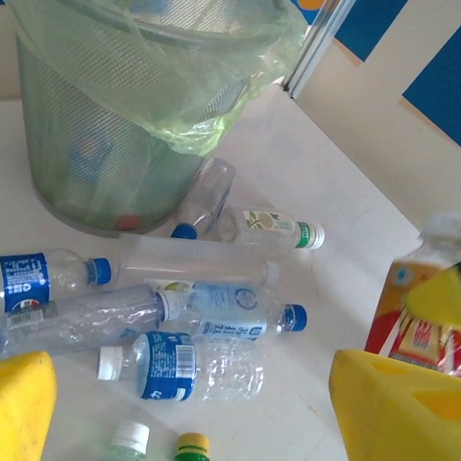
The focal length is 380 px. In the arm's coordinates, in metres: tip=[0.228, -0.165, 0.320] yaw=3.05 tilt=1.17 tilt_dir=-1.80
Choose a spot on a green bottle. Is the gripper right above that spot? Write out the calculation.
Green bottle: at (192, 444)
Where the gripper would land: below the image
Error right in the image: about 0.089 m
Error up in the image: about 0.038 m
Image right, in the arm's axes = (cos(yaw), sin(yaw)) = (cos(3.05), sin(3.05)) = (-0.996, 0.091)
Image up, in the arm's axes = (-sin(yaw), cos(yaw)) = (-0.091, -0.996)
Move = error right * image right + error up * image up = 0.089 * (-0.996, 0.091) + 0.038 * (-0.091, -0.996) = (-0.092, -0.030) m
Target = tip + move = (0.228, -0.165) + (-0.092, -0.030) = (0.136, -0.195) m
Distance to move = sqrt((-0.092)^2 + (-0.030)^2) = 0.097 m
Lined up (within 0.02 m)? 0.097 >= 0.02, so no
